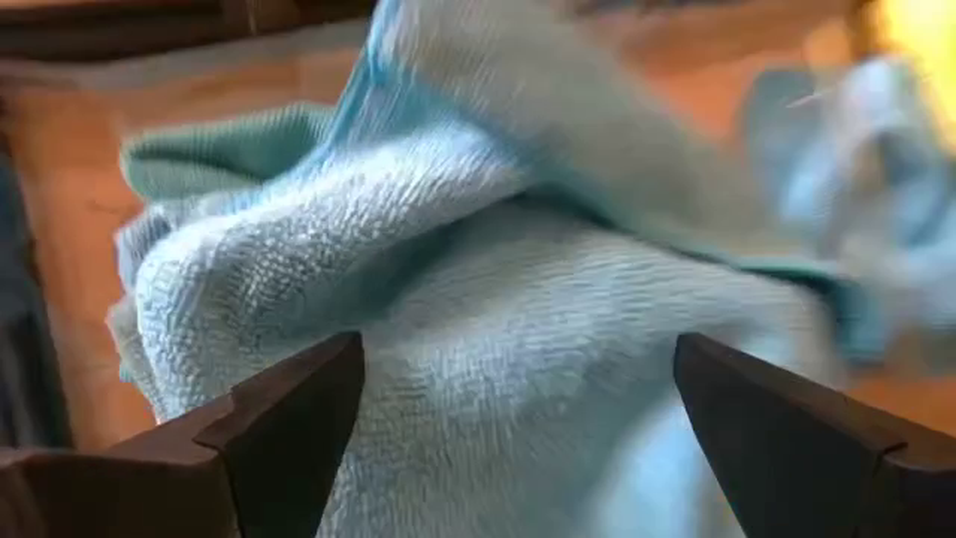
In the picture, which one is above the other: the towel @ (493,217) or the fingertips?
The towel @ (493,217).

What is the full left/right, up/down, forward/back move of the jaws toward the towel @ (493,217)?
0.7 centimetres to the left, 2.4 centimetres up and 3.6 centimetres forward.

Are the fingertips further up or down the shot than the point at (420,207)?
Down.

